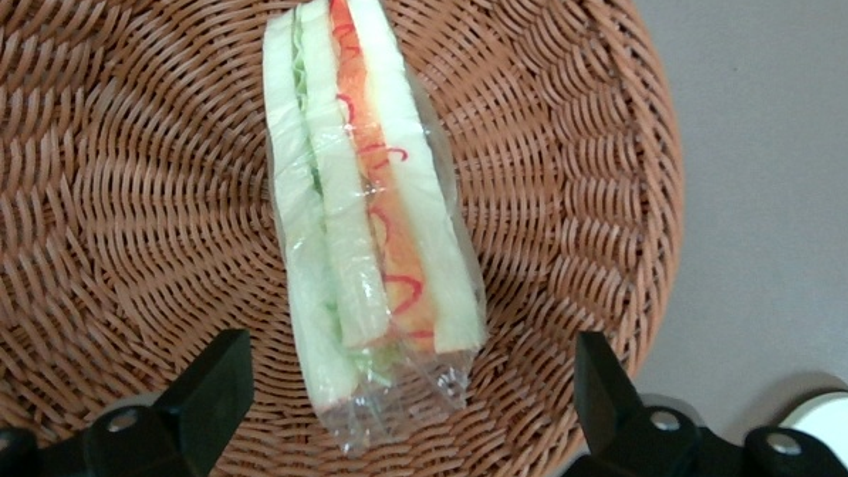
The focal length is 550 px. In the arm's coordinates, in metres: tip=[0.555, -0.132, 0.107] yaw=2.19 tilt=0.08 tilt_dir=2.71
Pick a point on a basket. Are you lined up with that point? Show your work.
Basket: pixel (567, 100)
Where the gripper would land: (417, 339)
Gap right in the picture ≈ 0.066 m
Gap up in the picture ≈ 0.070 m
Picture right, in the arm's axes = (cos(yaw), sin(yaw)) = (cos(2.19), sin(2.19)) = (-0.580, 0.814)
Picture up, in the arm's axes = (-sin(yaw), cos(yaw)) = (-0.814, -0.580)
Move = gap right * picture right + gap up * picture up = 0.066 * (-0.580, 0.814) + 0.070 * (-0.814, -0.580) = (-0.095, 0.013) m
New position = tip + move = (0.555, -0.132) + (-0.095, 0.013) = (0.460, -0.119) m
Length of the move = sqrt((-0.095)^2 + 0.013^2) = 0.096 m
Lined up (within 0.02 m)? 0.096 >= 0.02, so no
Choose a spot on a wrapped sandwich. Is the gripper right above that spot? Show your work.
Wrapped sandwich: pixel (368, 222)
Where the gripper would land: (417, 339)
Gap right in the picture ≈ -0.014 m
Gap up in the picture ≈ 0.038 m
Picture right, in the arm's axes = (cos(yaw), sin(yaw)) = (cos(2.19), sin(2.19)) = (-0.580, 0.814)
Picture up, in the arm's axes = (-sin(yaw), cos(yaw)) = (-0.814, -0.580)
Move = gap right * picture right + gap up * picture up = -0.014 * (-0.580, 0.814) + 0.038 * (-0.814, -0.580) = (-0.023, -0.033) m
New position = tip + move = (0.555, -0.132) + (-0.023, -0.033) = (0.532, -0.165) m
Length of the move = sqrt((-0.023)^2 + (-0.033)^2) = 0.040 m
Lined up (within 0.02 m)? 0.040 >= 0.02, so no
